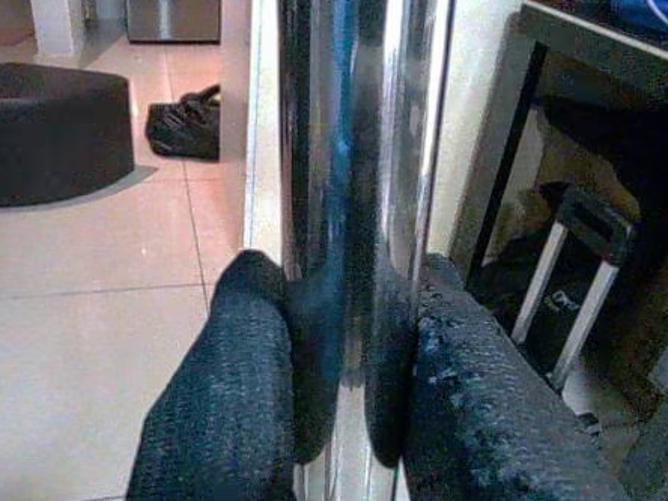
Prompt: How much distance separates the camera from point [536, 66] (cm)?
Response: 114.8 cm from the camera.

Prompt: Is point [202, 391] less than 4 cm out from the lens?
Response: no

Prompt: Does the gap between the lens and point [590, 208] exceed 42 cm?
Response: yes

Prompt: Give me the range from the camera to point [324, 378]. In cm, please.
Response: I'd say 8.0 cm.

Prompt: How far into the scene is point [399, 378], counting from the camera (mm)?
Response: Roughly 81 mm.

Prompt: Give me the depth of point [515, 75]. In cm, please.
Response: It's 118.5 cm away.

